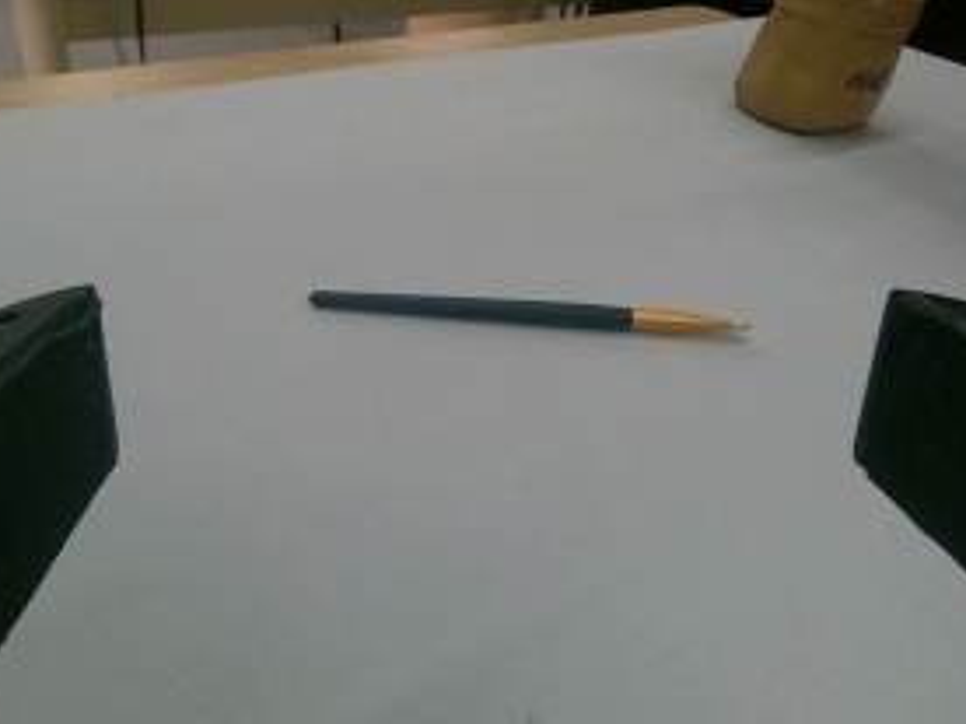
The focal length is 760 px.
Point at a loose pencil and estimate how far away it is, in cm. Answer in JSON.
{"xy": [523, 313], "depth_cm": 25.6}
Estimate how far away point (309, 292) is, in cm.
26.3
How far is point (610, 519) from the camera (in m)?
0.195
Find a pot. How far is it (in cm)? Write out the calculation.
Pixel: (824, 54)
Edge pixels: (767, 20), (891, 76)
Apparent size = √((891 − 767)² + (76 − 20)²) = 136 px
Real size ≈ 7.6 cm
Depth = focal length × real size ÷ apparent size = 760 × 7.6 ÷ 136 = 42.5 cm
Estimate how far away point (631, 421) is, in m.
0.225
